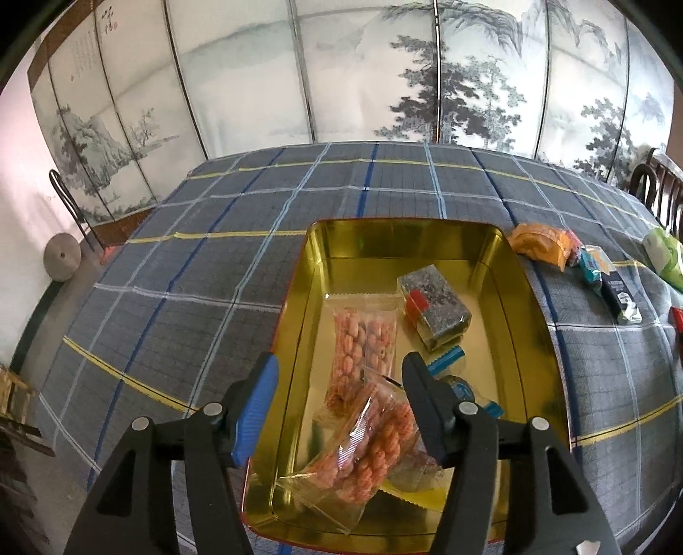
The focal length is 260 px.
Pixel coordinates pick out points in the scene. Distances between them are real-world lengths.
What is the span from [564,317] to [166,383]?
0.380 metres

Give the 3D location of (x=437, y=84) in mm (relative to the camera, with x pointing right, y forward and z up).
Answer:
(341, 666, 724)

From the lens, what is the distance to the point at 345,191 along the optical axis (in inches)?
14.17

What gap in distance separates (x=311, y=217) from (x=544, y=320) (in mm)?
278

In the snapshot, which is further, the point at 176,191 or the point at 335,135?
the point at 335,135

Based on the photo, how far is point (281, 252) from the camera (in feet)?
0.929

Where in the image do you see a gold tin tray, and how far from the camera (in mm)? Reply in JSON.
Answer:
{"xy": [527, 299], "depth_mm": 158}

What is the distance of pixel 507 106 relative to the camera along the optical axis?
0.672m

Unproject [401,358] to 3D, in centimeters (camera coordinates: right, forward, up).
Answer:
(4.6, 18.9, -5.1)

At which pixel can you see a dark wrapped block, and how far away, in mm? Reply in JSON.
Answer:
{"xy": [436, 305], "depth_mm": 183}

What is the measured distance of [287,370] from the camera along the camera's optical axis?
6.70 inches

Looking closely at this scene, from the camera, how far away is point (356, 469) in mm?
121

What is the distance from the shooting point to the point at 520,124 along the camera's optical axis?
717mm

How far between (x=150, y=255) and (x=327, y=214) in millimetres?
278

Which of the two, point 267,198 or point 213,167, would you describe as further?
point 213,167

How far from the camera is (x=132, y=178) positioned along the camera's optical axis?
1052 mm

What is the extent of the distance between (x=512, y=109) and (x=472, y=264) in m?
0.971

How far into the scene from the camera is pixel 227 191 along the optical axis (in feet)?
1.363

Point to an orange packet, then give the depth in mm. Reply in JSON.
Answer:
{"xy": [540, 246], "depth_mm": 220}
